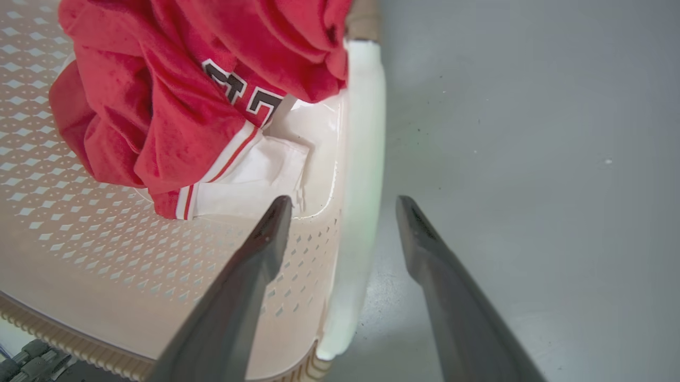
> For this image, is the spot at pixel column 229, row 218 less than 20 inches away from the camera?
Yes.
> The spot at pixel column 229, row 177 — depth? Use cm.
Approximately 26.0 centimetres.
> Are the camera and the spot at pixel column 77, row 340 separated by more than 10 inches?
No.
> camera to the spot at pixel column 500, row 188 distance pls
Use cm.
Approximately 23.8 centimetres.
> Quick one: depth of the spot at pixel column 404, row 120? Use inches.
Approximately 9.3 inches.
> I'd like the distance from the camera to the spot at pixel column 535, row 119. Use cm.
Approximately 21.7 centimetres.
